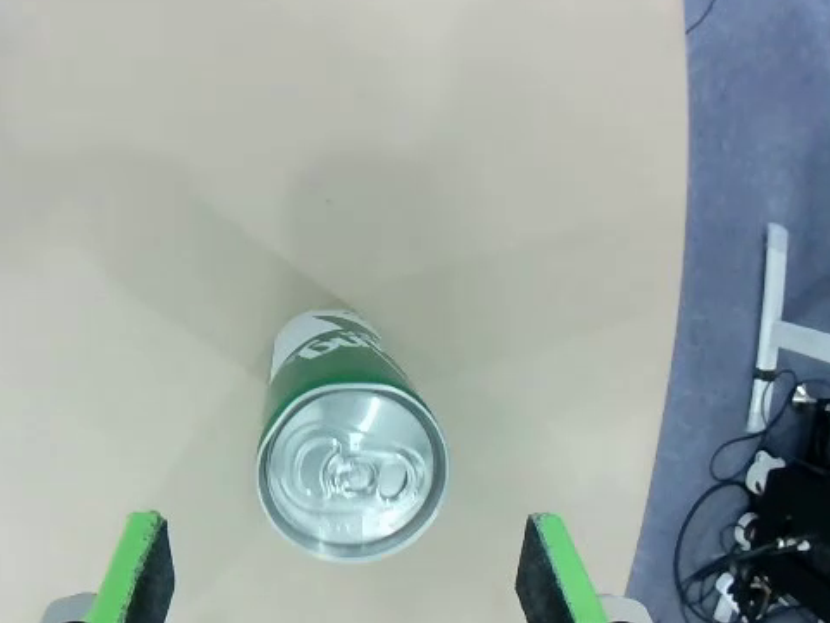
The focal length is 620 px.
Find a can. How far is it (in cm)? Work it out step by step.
Location: (351, 447)
Edge pixels: (265, 423), (446, 452)
Span in the image = sqrt((446 - 265)**2 + (452 - 423)**2) = 183 px
Physical span ~ 5.0 cm
Depth = focal length * physical span / span in the image = 620 * 5.0 / 183 = 16.9 cm
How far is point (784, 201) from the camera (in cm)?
115.7
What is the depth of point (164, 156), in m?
0.270
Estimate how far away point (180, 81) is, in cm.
26.4
